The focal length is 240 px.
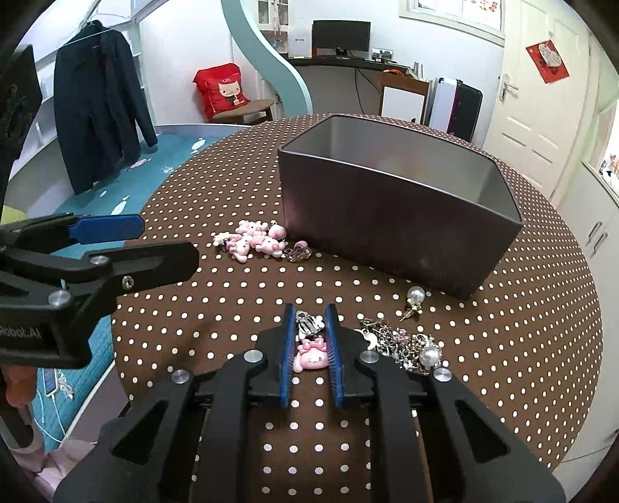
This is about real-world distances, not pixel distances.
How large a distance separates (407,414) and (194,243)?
6.95 inches

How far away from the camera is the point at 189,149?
96.0cm

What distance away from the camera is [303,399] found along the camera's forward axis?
10.0 centimetres

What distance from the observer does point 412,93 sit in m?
1.125

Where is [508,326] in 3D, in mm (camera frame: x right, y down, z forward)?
(140, 52, 118)

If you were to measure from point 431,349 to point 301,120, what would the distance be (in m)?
0.389

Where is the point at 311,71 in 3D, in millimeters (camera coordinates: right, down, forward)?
(16, -1742, 1826)

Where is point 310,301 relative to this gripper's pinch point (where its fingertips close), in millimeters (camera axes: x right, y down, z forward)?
(0, -7, 10)

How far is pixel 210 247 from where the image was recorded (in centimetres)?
16.9

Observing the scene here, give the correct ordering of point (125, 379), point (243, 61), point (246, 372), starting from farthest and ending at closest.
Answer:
point (243, 61) → point (125, 379) → point (246, 372)

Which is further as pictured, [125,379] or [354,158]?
[354,158]

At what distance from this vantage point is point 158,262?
79mm

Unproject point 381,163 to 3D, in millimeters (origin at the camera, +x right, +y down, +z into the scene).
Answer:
(63, -78, 194)

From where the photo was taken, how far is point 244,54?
2.034 ft

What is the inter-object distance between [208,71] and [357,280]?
1.923 meters

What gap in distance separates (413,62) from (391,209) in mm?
2077

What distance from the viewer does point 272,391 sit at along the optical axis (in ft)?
0.208

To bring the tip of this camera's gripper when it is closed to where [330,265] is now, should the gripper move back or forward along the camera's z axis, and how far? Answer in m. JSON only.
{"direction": "forward", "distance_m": 0.028}

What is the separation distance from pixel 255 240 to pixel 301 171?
6.2 centimetres

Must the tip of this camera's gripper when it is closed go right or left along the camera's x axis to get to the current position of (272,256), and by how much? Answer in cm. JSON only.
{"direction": "left", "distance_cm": 2.6}

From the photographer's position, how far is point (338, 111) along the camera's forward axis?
2.042 meters

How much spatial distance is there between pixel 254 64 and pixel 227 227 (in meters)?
0.803

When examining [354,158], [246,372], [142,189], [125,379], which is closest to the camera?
[246,372]

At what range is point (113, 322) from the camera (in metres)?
0.120

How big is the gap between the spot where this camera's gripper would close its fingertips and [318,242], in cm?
5.4

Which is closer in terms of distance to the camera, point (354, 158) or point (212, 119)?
point (354, 158)

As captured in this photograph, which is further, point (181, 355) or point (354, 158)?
point (354, 158)
